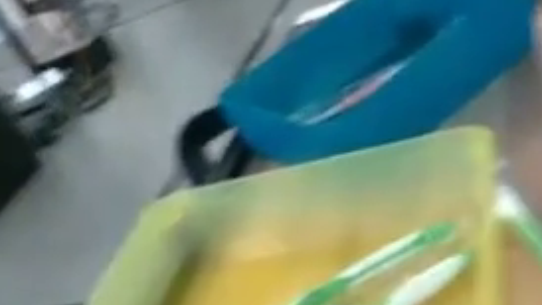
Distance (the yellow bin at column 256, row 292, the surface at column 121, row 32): 5184 mm
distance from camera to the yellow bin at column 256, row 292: 451 mm
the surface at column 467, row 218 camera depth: 407 mm
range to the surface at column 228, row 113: 600 mm
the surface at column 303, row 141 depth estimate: 504 mm
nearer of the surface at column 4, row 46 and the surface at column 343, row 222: the surface at column 343, row 222
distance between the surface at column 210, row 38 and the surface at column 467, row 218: 4012 mm
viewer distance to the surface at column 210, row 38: 4312 mm
